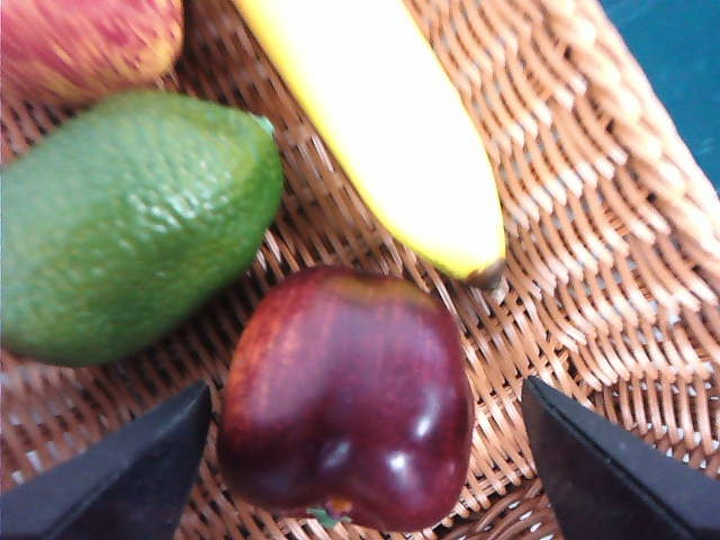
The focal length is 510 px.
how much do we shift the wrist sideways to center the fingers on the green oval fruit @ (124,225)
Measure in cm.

Close to 5.5 cm to the left.

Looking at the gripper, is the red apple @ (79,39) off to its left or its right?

The answer is left.

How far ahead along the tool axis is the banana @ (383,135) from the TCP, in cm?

About 3.1 cm along the axis.

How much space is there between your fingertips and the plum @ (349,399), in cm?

Distance is 1.6 cm.

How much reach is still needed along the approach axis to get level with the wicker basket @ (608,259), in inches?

Still 1.1 in.

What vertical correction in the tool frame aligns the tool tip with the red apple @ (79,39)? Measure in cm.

The up/down move of the end effector in its own frame that lines it up with the red apple @ (79,39) is 8.0 cm up.

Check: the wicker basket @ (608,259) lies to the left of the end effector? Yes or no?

no

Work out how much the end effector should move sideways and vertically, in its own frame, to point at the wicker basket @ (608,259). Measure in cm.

Move 6.5 cm to the right and 2.4 cm up.

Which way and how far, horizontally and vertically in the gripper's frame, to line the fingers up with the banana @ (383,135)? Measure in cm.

The in-plane displacement from the gripper axis to the banana @ (383,135) amounts to 0.3 cm to the right and 5.7 cm up.

